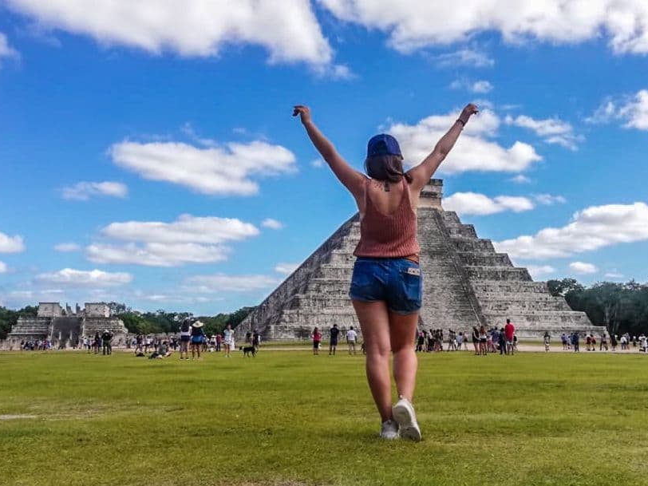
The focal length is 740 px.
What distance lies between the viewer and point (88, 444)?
420 centimetres

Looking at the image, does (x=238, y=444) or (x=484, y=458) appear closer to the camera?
(x=484, y=458)

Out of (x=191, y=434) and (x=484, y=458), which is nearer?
(x=484, y=458)

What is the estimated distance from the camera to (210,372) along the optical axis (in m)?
12.3

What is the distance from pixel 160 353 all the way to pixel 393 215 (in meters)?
20.0

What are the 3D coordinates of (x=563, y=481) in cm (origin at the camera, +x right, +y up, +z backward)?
(97, -97, -293)

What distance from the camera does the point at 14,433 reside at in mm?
4695

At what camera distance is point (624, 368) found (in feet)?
42.5

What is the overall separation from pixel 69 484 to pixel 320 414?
97.8 inches

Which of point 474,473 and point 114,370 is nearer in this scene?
point 474,473

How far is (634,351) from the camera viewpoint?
31093mm

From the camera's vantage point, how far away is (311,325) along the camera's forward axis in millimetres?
42427

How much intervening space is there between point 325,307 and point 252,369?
101ft

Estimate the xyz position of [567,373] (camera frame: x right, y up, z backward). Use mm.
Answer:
(3716, -1990, -11058)

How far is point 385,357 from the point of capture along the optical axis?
170 inches

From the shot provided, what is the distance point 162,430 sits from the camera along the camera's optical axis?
15.4ft

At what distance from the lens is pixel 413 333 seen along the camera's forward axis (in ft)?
14.5

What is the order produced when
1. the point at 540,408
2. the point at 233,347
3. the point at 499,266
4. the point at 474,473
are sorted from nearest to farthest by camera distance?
the point at 474,473 < the point at 540,408 < the point at 233,347 < the point at 499,266

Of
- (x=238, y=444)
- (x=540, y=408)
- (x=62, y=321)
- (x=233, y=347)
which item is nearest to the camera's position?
(x=238, y=444)

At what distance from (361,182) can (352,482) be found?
205cm

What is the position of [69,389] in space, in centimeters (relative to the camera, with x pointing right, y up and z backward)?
(-299, -172, -886)

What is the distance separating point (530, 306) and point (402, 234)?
143 ft

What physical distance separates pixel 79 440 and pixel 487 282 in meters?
46.5
